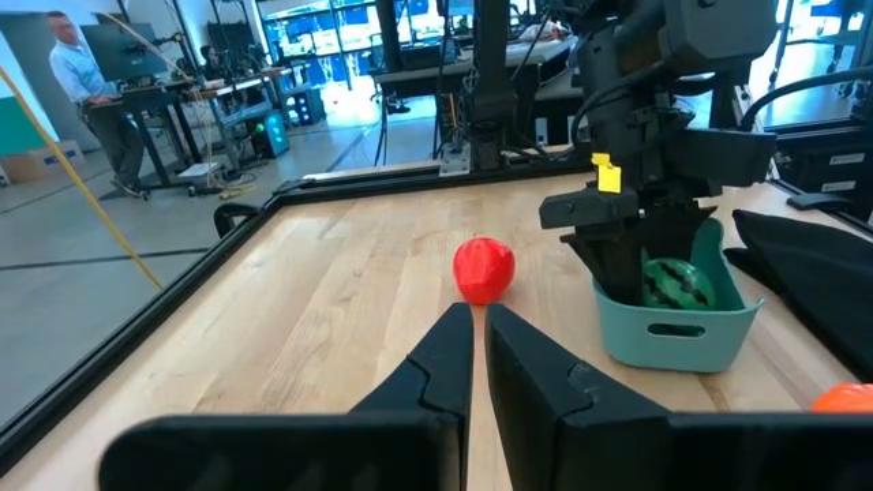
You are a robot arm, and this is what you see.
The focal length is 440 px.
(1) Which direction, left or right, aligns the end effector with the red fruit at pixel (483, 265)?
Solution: right
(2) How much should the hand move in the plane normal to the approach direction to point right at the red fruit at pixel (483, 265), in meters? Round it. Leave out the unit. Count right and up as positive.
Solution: 0.03, -0.10
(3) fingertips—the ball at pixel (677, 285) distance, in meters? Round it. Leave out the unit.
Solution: 0.26
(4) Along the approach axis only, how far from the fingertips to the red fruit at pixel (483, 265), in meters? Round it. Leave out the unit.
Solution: 0.28
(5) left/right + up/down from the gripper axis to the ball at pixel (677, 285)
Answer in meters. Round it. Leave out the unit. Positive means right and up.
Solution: 0.16, -0.08
